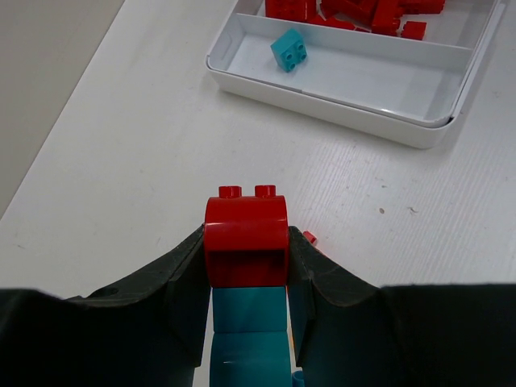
Could you estimate how far the small teal lego seen at [289, 50] is from the camera?
34.3 cm.
Determine the physical width of the small teal lego seen at [289, 50].
3.6 cm.
For this image, determine the depth of the teal brick seen at [253, 359].
12.0 cm.
